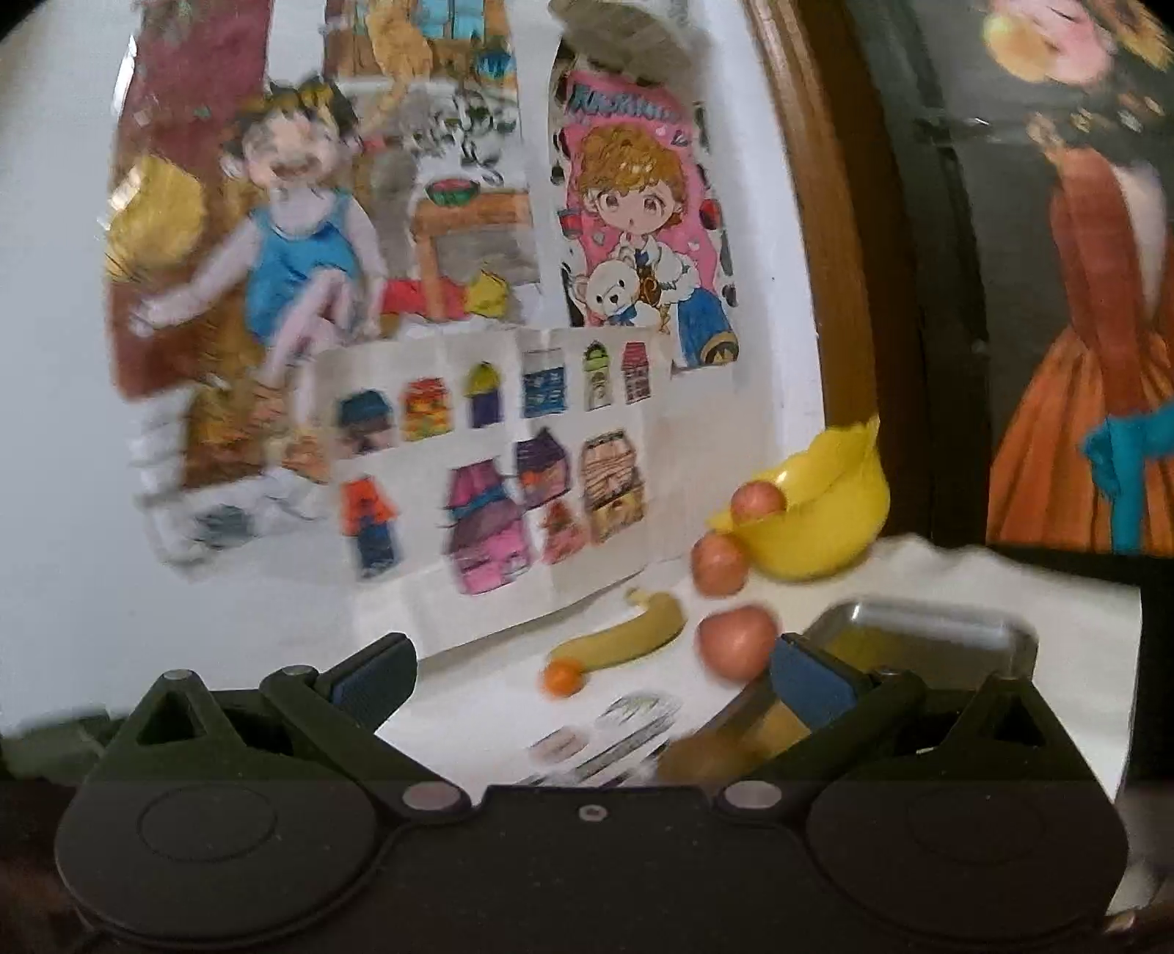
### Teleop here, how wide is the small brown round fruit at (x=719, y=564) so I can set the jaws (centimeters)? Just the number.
6

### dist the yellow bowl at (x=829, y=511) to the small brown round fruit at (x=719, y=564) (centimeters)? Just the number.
13

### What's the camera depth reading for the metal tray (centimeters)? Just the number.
38

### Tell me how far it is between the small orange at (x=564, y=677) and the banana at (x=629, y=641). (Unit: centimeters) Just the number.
7

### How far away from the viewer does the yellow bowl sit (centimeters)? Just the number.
48

